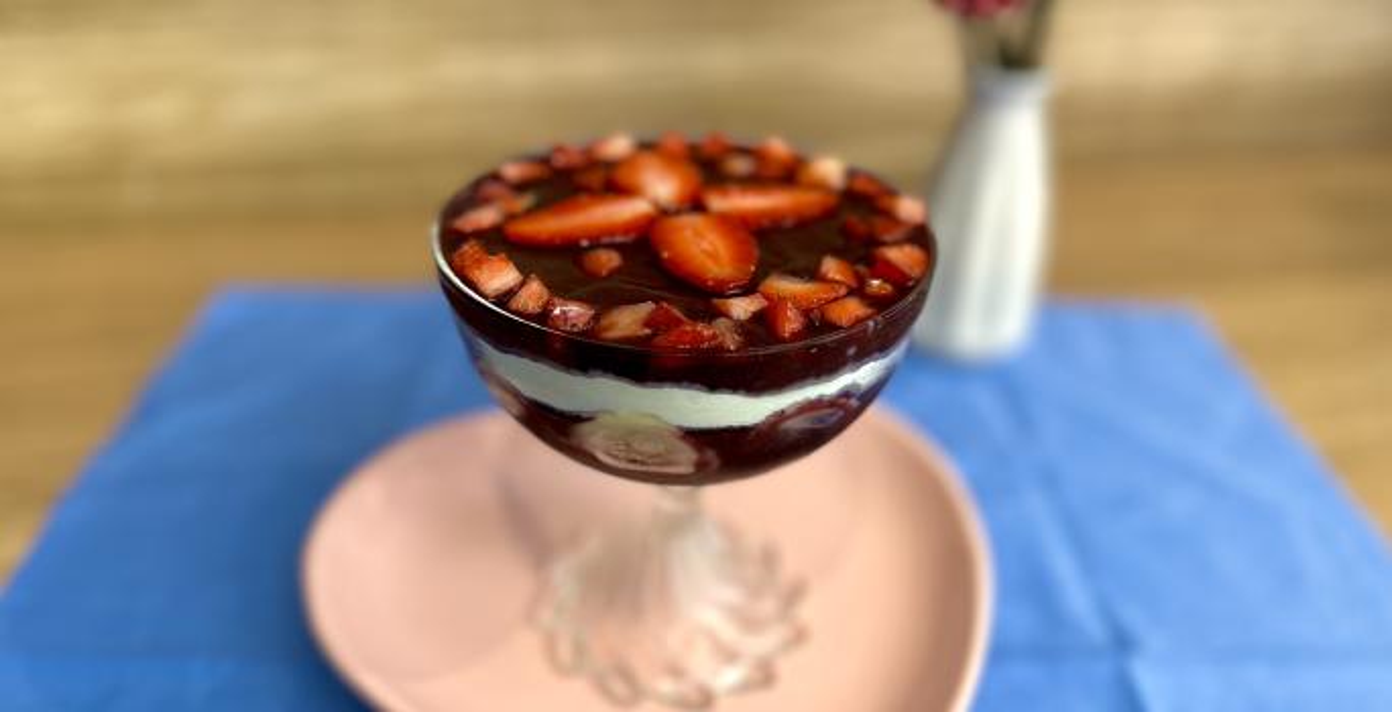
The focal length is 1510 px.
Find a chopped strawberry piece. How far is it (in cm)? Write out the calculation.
Pixel: (583, 220)
Opposite edges: (503, 230), (656, 212)
Apparent span = sqrt((656 - 503)^2 + (230 - 212)^2) = 154 px
Real span ≈ 3.6 cm
Distance from the camera = focal length * real span / apparent span = 1510 * 3.6 / 154 = 35.3 cm
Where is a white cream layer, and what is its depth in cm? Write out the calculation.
Pixel: (668, 395)
Opposite edges: (477, 354), (888, 375)
Apparent span = sqrt((888 - 477)^2 + (375 - 354)^2) = 412 px
Real span ≈ 8.7 cm
Distance from the camera = focal length * real span / apparent span = 1510 * 8.7 / 412 = 31.9 cm
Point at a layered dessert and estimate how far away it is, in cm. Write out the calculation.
Pixel: (684, 298)
Opposite edges: (444, 289), (920, 306)
Apparent span = sqrt((920 - 444)^2 + (306 - 289)^2) = 476 px
Real span ≈ 10.6 cm
Distance from the camera = focal length * real span / apparent span = 1510 * 10.6 / 476 = 33.6 cm
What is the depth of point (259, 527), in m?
0.431
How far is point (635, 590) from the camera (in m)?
0.415
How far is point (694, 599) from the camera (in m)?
0.413
